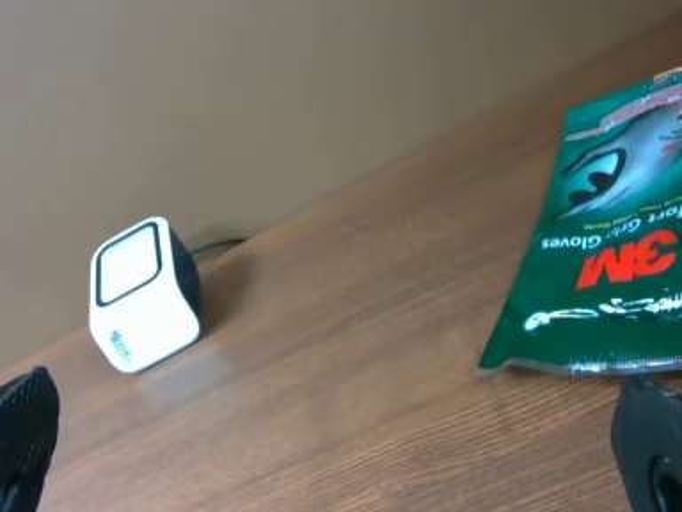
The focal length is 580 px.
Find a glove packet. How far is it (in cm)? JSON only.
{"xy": [643, 226], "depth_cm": 33.1}
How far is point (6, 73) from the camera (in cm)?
55.8
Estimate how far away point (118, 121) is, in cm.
59.1
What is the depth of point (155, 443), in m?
0.421
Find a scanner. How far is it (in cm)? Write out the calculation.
Position in the image: (144, 294)
Edge pixels: (89, 324), (196, 267)
Apparent span = sqrt((196 - 89)**2 + (324 - 267)**2) = 121 px
Real span ~ 10.7 cm
Distance from the camera = focal length * real span / apparent span = 580 * 10.7 / 121 = 51.3 cm
